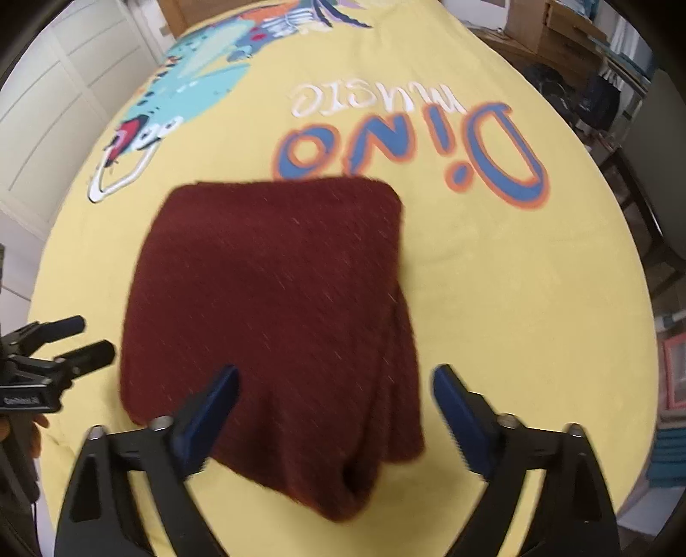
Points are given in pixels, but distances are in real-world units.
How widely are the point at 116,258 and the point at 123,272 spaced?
0.131ft

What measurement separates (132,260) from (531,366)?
462mm

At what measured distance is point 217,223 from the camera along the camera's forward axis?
7.44 inches

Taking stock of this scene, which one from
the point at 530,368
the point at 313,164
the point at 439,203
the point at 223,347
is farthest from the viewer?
the point at 313,164

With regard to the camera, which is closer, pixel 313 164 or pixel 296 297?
pixel 296 297

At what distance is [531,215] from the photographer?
22.3 cm

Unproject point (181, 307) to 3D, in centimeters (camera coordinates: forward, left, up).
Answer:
(17.2, 11.6, -1.1)

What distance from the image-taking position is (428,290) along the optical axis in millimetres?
215

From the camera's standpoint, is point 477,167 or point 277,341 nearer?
point 277,341

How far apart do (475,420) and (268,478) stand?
12.6 centimetres

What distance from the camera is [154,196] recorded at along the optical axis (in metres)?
0.304

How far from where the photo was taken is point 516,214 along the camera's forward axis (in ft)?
0.738

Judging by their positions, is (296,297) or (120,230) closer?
(296,297)

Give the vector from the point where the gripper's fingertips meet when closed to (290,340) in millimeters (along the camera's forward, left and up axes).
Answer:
(20, 29, 9)

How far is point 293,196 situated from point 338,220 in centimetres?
4.3

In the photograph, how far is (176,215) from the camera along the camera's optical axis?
204 mm

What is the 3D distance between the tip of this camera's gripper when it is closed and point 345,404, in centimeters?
2.5

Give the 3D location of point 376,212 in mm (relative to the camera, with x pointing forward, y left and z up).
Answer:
(166, -25, 53)

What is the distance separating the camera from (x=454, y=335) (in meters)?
0.201

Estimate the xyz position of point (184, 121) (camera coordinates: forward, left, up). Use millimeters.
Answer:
(375, 305, 340)

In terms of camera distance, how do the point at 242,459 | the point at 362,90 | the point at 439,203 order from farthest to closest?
1. the point at 362,90
2. the point at 439,203
3. the point at 242,459

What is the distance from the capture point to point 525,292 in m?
0.201

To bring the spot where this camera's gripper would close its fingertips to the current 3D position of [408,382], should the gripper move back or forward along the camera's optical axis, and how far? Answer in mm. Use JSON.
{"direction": "forward", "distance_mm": 46}

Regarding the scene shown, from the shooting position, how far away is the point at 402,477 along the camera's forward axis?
0.169 metres

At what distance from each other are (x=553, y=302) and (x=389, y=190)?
0.192m

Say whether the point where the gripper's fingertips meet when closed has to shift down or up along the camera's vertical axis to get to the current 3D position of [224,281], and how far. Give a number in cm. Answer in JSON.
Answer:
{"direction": "up", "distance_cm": 4.5}

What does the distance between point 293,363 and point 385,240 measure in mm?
94
